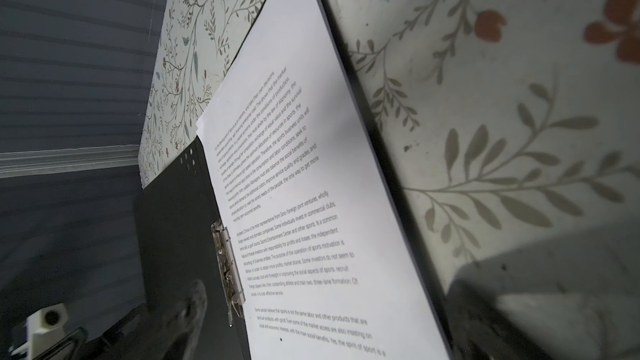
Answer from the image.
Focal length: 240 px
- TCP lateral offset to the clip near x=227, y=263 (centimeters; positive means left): 10
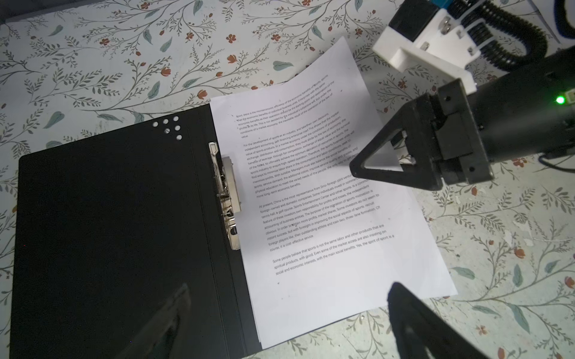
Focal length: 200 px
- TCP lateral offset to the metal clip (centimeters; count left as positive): 7
